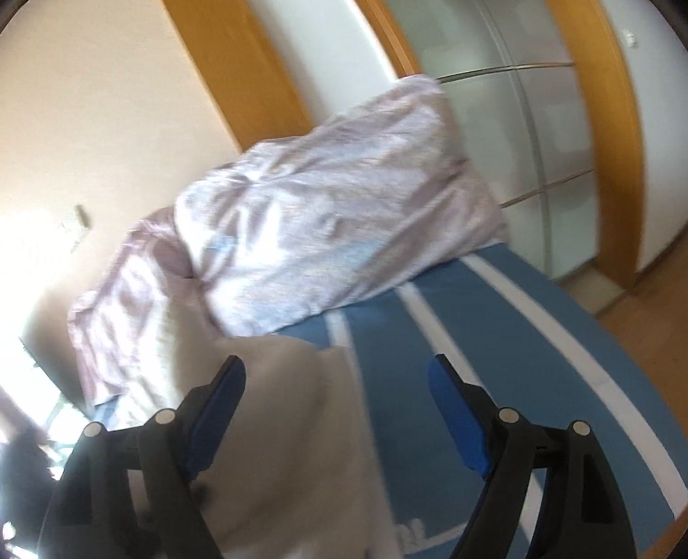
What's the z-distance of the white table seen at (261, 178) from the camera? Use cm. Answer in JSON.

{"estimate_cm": null}

Locate the crumpled lilac duvet with one point. Answer in JSON.

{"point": [319, 208]}

